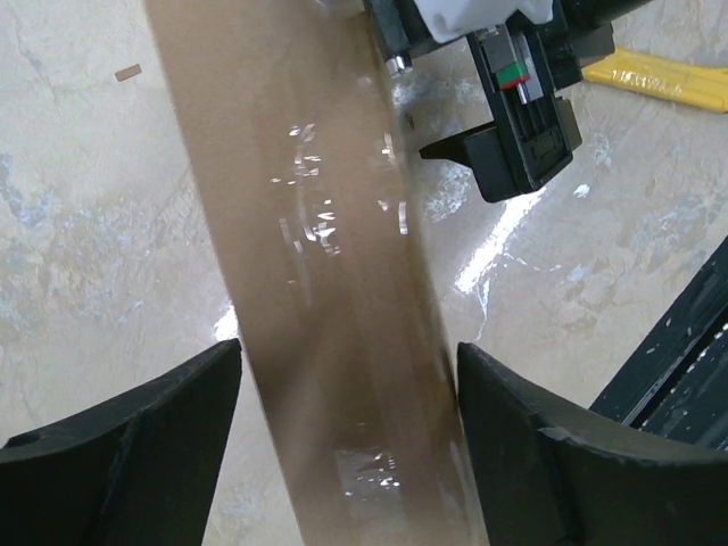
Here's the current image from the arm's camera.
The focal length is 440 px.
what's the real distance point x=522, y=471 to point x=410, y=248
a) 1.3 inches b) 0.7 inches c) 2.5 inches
c)
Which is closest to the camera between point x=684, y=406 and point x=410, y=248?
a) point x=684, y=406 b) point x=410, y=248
b)
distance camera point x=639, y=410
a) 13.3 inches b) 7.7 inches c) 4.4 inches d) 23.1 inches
a)
